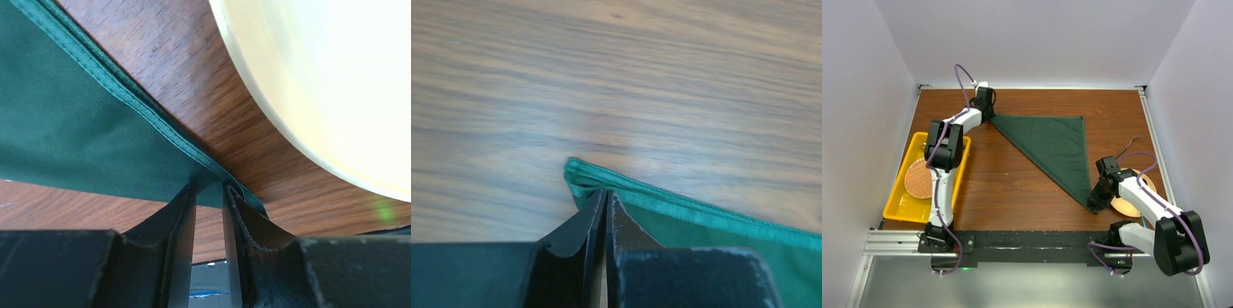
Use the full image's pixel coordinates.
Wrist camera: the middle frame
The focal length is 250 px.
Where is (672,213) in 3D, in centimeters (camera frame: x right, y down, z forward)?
(3.2, 3.6, 15.5)

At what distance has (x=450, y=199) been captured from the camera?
0.148 metres

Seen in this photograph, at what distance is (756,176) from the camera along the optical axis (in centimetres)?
16.0

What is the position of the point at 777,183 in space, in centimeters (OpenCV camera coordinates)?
(10.2, 1.8, 16.0)

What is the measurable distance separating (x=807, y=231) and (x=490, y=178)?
0.668 ft

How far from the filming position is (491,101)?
0.490 ft

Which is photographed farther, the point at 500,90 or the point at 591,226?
the point at 500,90

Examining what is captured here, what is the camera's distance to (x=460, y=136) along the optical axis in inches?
5.83

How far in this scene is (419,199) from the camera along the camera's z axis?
0.147 m

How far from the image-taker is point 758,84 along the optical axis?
0.160m

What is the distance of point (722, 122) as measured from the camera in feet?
0.519

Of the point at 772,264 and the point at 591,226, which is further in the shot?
the point at 772,264

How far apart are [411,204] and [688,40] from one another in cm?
19.5

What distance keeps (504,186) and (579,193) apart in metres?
0.045

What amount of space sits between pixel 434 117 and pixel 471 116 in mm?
21

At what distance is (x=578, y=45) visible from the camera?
15.2cm
